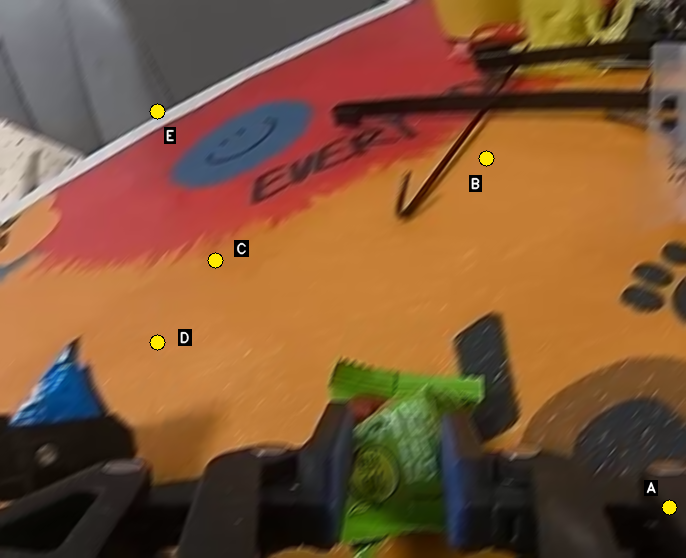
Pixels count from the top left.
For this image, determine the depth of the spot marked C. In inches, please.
12.7 inches.

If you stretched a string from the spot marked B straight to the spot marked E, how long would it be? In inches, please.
29.0 inches.

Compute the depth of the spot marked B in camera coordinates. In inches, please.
11.9 inches.

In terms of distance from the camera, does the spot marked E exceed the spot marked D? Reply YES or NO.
YES.

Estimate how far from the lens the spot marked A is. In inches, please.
3.0 inches.

